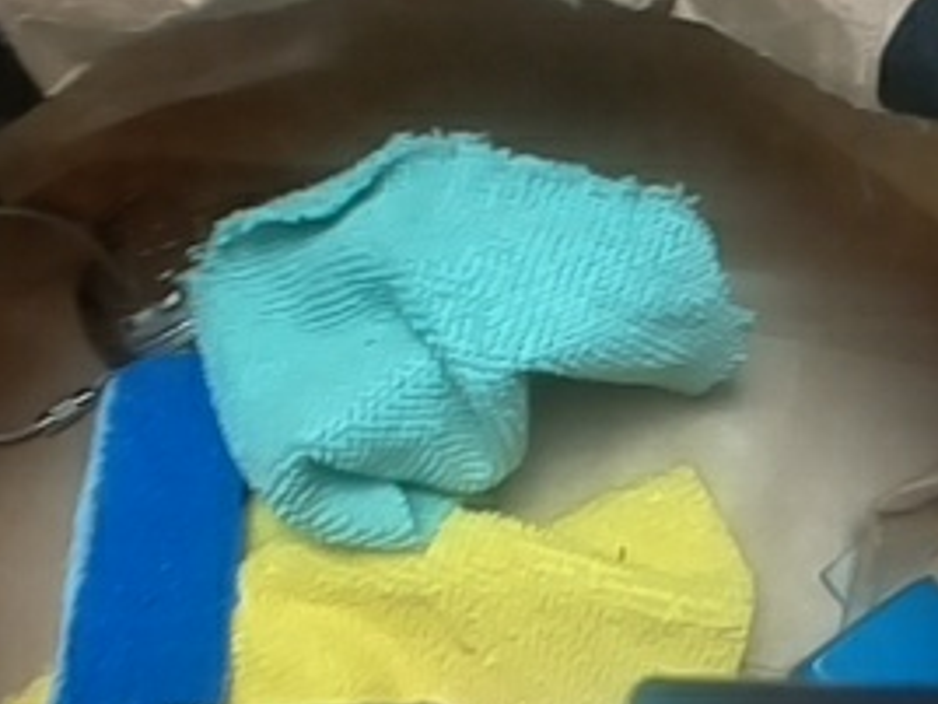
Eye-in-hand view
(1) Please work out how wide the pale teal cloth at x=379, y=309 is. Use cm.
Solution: About 5.7 centimeters.
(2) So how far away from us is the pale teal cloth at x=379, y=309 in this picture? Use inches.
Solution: About 7.9 inches.
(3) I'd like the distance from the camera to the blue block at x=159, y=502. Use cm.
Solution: About 21.0 centimeters.
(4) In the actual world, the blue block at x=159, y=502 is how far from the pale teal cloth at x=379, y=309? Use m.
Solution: About 0.054 meters.
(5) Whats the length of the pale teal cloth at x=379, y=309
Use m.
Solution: About 0.090 meters.
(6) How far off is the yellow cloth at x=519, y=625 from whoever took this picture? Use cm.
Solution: About 20.8 centimeters.
